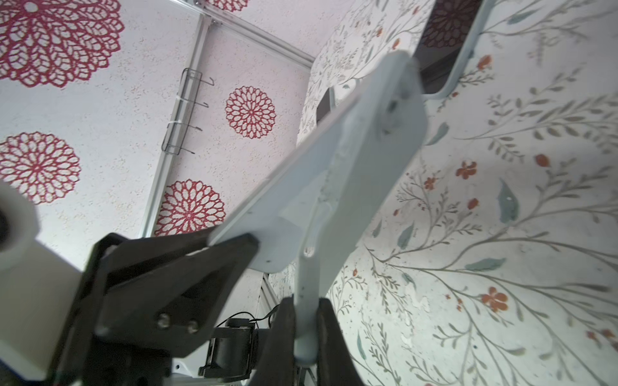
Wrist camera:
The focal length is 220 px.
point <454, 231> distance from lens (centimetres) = 18.9
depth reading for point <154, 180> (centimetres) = 62.4
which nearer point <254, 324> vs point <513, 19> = point <513, 19>
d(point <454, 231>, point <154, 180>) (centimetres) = 71.8
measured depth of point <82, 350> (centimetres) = 9.2
